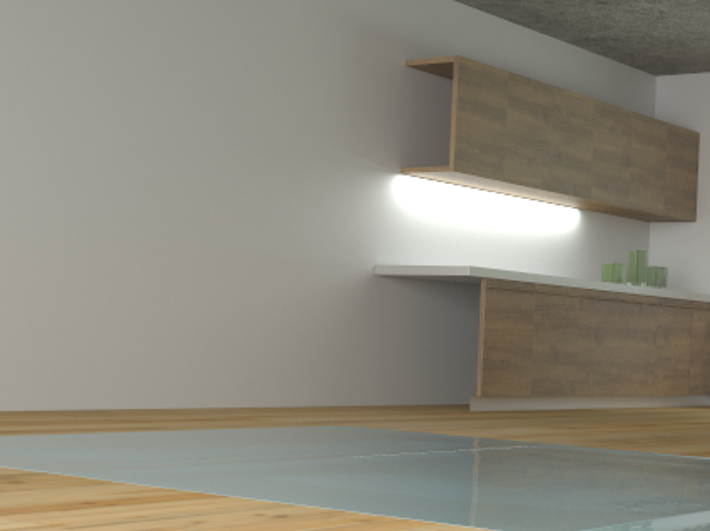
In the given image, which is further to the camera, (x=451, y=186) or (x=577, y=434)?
(x=451, y=186)

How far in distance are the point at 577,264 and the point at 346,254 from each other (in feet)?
8.21

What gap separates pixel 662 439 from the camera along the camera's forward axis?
622 centimetres

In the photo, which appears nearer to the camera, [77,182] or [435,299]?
[77,182]

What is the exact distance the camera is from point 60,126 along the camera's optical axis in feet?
22.1

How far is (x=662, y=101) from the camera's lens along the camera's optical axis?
36.2 feet

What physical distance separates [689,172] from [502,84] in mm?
2502

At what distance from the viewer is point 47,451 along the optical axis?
175 inches

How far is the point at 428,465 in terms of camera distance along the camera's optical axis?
448cm

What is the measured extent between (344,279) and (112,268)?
1.67 m

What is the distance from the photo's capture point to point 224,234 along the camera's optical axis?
24.7ft

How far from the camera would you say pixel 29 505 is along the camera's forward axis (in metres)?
3.12

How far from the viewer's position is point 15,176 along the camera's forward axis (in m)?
6.53

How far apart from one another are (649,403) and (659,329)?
50 centimetres

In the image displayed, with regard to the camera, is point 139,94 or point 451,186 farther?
point 451,186

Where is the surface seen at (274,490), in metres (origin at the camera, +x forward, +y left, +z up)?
(3.58, 0.19, -0.54)

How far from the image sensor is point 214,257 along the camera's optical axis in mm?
7460

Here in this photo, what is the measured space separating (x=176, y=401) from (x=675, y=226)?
16.2 feet

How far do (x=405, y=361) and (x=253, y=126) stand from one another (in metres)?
1.81

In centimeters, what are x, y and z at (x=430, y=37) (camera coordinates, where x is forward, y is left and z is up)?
(885, -45, 135)

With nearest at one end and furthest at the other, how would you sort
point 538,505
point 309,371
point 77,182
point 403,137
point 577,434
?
1. point 538,505
2. point 577,434
3. point 77,182
4. point 309,371
5. point 403,137

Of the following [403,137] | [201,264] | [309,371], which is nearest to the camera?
[201,264]

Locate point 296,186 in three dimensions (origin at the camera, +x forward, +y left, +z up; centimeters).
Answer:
(793, 30, 42)
